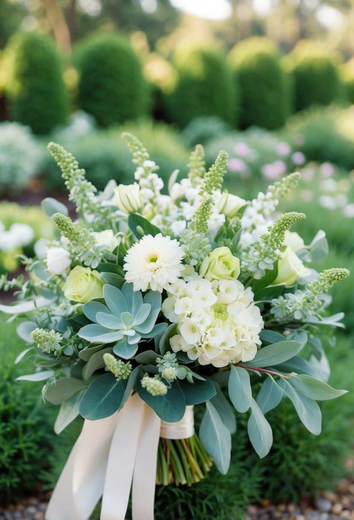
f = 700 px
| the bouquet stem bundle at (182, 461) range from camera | 89 centimetres |
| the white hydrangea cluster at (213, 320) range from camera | 75 centimetres |
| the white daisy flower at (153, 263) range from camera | 75 centimetres |
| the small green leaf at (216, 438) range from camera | 77 centimetres |
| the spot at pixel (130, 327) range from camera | 74 centimetres |
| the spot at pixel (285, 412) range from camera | 107 centimetres |
